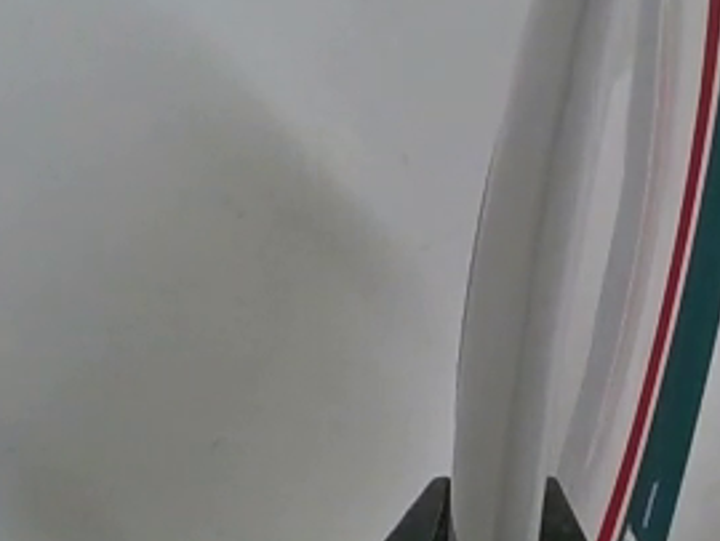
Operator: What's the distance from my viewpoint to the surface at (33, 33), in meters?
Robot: About 0.375m.
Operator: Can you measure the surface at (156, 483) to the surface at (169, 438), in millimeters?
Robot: It's about 15mm.
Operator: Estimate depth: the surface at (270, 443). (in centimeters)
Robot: Roughly 34.8cm from the viewpoint.
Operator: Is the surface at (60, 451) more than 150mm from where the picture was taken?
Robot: yep
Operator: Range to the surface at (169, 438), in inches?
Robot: The surface at (169, 438) sits about 13.5in away.
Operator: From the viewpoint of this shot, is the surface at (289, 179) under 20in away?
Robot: yep
